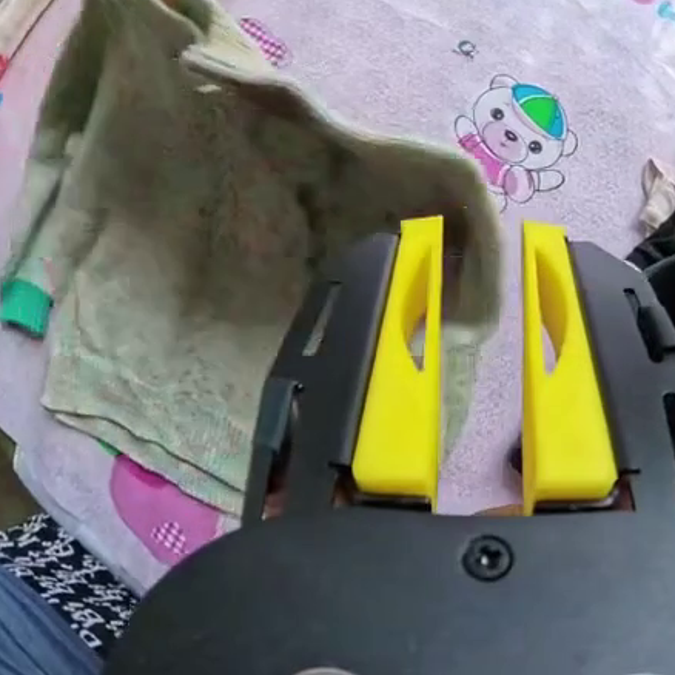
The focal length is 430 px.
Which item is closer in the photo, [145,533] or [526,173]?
[526,173]

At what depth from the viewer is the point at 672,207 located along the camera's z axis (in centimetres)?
37.3

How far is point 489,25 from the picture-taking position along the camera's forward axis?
42.0cm

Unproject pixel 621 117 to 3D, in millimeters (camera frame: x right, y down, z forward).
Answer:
(334, -256, 392)

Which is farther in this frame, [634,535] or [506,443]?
[506,443]

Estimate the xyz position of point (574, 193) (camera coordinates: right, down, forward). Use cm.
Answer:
(26.3, -15.6, 41.6)

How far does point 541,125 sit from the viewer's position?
16.51 inches

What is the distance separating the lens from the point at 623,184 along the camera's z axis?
0.400m

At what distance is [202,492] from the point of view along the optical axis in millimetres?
527

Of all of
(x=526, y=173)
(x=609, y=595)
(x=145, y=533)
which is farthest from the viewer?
(x=145, y=533)

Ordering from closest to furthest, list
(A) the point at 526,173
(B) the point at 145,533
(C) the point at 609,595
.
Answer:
(C) the point at 609,595
(A) the point at 526,173
(B) the point at 145,533

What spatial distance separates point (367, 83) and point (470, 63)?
0.130 meters

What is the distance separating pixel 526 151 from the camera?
42.6 centimetres

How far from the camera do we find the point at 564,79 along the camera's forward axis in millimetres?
406

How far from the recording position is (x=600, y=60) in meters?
0.391

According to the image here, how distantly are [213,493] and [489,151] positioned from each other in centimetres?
51.7

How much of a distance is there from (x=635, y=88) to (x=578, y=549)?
0.574 meters

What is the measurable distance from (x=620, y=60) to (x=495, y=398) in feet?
1.493

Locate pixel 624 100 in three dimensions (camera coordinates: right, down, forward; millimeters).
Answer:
(341, -280, 388)

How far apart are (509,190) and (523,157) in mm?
44

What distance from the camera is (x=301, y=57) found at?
47.6cm

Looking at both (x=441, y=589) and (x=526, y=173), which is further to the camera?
(x=526, y=173)

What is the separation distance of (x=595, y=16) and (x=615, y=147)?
19.9cm
